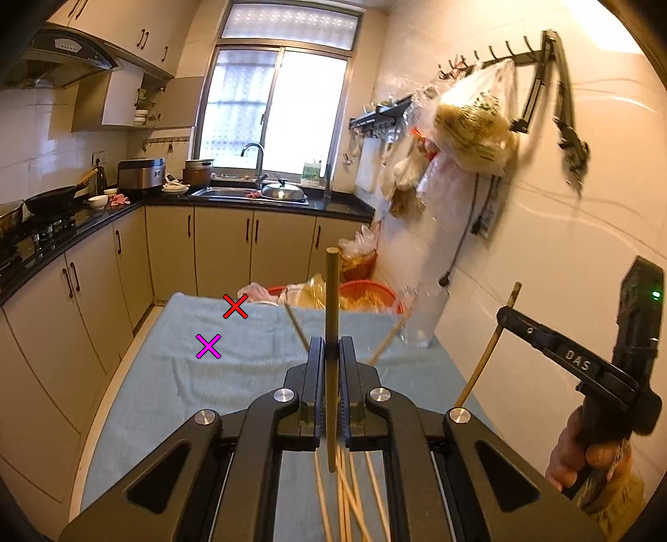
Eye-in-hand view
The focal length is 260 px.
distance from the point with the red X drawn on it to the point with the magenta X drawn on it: 15.6 cm
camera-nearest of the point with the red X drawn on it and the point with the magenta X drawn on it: the point with the magenta X drawn on it
